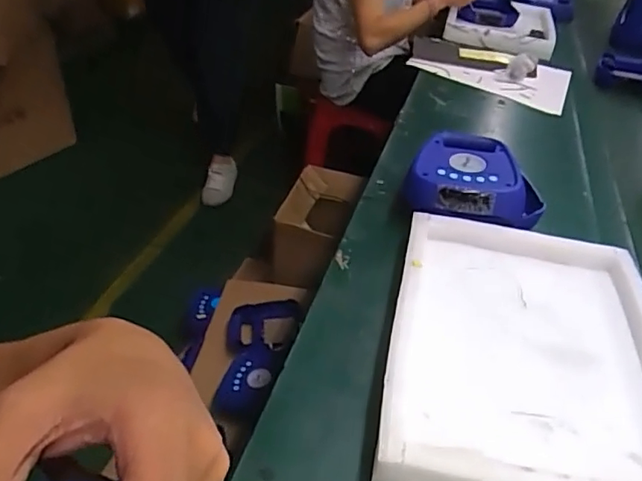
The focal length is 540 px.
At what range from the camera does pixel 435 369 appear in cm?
52.4

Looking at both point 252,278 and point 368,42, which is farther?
point 252,278

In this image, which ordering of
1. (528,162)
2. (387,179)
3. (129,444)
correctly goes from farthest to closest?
(528,162)
(387,179)
(129,444)

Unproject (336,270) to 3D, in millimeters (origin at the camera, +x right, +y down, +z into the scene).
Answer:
(22, 36, 670)

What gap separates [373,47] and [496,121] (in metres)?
0.479

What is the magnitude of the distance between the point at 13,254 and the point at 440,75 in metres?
1.594

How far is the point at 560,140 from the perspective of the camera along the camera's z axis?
38.14 inches

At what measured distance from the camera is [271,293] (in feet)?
4.778

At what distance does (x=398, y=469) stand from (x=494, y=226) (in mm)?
364

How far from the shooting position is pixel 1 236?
197.8 centimetres

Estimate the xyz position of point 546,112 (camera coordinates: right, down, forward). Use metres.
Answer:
(0.481, -0.273, 1.099)

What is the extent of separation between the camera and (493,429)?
48.4cm

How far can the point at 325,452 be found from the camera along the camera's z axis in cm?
47.5

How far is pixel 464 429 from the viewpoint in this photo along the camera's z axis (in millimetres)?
482

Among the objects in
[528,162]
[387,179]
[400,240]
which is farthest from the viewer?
[528,162]

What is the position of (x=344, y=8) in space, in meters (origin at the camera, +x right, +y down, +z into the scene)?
(0.070, -0.632, 1.465)

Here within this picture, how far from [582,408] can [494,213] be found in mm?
274

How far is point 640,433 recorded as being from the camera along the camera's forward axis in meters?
0.492

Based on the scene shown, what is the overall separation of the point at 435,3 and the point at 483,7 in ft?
0.698

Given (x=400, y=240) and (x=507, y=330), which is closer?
(x=507, y=330)

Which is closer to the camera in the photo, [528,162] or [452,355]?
[452,355]

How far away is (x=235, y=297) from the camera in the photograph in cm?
146.1

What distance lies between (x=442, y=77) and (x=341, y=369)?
2.891ft
